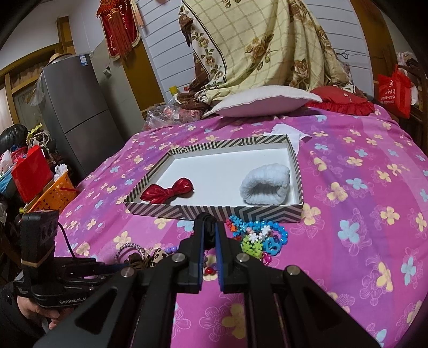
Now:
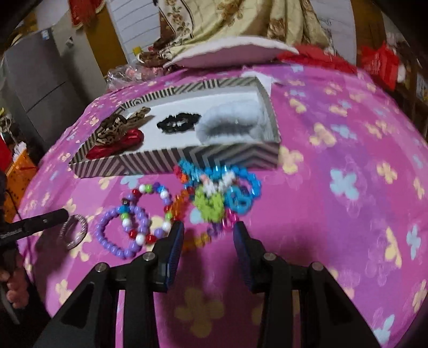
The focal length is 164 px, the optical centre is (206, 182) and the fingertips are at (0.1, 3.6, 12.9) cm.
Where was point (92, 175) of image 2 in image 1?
[147, 214]
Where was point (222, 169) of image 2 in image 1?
[261, 223]
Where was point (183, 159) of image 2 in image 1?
[233, 214]
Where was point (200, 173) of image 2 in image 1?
[246, 226]
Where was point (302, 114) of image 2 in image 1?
[323, 172]
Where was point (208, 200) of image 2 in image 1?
[251, 245]
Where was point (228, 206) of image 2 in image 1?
[264, 250]
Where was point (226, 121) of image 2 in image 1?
[260, 183]
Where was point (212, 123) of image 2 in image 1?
[251, 185]
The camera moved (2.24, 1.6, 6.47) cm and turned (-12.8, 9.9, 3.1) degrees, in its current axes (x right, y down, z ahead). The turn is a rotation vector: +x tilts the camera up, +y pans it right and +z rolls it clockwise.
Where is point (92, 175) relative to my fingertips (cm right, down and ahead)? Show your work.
Match in image 1: (147, 214)
Lens distortion: too large to triangulate
Depth by eye ~ 22.1 cm
Right of the camera ~ -18.6 cm
Down from the camera ~ -1.3 cm
Offset = (right, down, depth) - fingertips = (-18.6, -1.3, 22.1) - (0.1, 3.6, 12.9) = (-18.7, -4.9, 9.2) cm
Would the fingertips close on that exact spot? no
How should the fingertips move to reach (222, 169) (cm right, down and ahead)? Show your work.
Match in image 1: (261, 223)
Lens distortion: too large to triangulate
Depth by eye ~ 16.1 cm
Right of the camera = (x - centre x) * depth / focal length = (222 - 206) * 16.1 / 164 = 1.6 cm
Down from the camera = (y - centre y) * depth / focal length = (169 - 182) * 16.1 / 164 = -1.3 cm
Offset = (right, down, depth) - fingertips = (1.6, -1.3, 16.1) - (0.1, 3.6, 12.9) = (1.5, -4.9, 3.2) cm
Would the fingertips close on that exact spot? no
